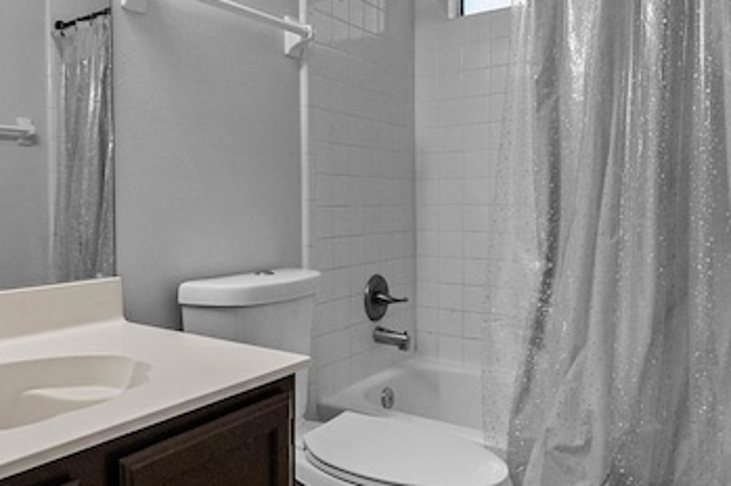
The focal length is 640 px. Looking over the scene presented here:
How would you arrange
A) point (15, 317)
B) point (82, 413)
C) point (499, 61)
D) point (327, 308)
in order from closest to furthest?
point (82, 413) → point (15, 317) → point (327, 308) → point (499, 61)

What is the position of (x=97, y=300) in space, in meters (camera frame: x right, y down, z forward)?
(-0.56, 0.12, 1.27)

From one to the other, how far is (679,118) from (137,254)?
4.28 ft

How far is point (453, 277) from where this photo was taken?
101 inches

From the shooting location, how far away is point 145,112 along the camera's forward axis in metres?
1.40

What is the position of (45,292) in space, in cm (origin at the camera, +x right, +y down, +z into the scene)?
(-62, 10, 117)

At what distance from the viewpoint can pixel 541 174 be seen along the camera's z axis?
169 cm

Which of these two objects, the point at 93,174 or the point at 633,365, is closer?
the point at 93,174

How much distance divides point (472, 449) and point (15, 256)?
1103 mm

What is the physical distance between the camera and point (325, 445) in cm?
154

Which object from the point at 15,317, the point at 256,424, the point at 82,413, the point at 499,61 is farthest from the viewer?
the point at 499,61

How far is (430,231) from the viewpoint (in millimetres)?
2603

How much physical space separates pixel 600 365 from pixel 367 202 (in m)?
0.96

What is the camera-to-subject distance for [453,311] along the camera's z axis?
8.41ft

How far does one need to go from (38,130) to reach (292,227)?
0.85 metres

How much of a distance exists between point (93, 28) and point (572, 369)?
1351mm

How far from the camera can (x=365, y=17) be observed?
224 cm

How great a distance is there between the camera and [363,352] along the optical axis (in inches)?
88.5

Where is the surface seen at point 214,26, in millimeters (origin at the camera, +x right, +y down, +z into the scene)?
(-390, -558, 1579)

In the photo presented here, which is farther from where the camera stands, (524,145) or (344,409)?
(344,409)

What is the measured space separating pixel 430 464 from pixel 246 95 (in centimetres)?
103

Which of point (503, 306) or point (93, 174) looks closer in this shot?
point (93, 174)

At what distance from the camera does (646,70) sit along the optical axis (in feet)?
5.20
